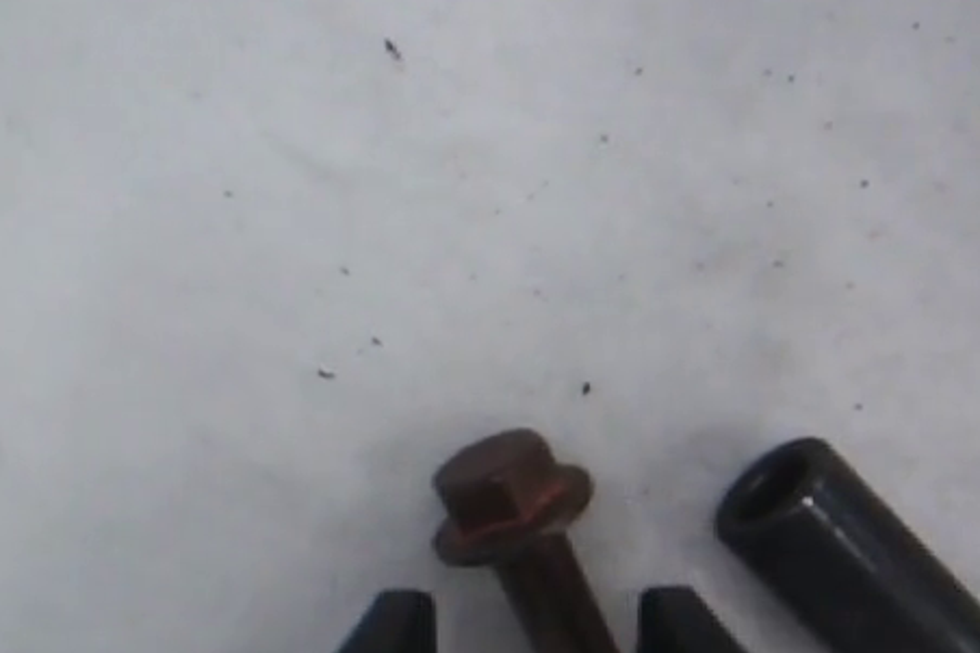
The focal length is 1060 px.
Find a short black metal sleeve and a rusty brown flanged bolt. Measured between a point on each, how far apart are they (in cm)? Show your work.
Short black metal sleeve: at (801, 517), depth ≈ 12.3 cm
Rusty brown flanged bolt: at (506, 493), depth ≈ 12.1 cm
Difference in the image plane ≈ 3.4 cm
Depth difference = 12.3 - 12.1 = 0.2 cm
Distance = √(difference in the image plane² + depth difference²) = √(3.4² + 0.2²) = 3.4 cm
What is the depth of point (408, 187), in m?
0.128
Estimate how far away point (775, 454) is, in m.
0.135
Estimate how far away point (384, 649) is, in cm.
9.9
